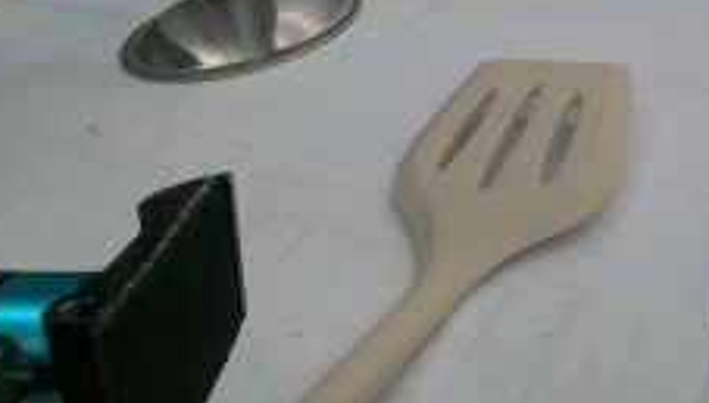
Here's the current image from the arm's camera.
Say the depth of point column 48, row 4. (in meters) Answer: 0.538 m
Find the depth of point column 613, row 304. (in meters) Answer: 0.186 m
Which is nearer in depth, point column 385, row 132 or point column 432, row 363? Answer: point column 432, row 363
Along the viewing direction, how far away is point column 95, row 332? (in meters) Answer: 0.067 m
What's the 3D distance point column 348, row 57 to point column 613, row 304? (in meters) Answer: 0.211 m
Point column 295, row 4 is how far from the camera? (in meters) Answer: 0.406 m
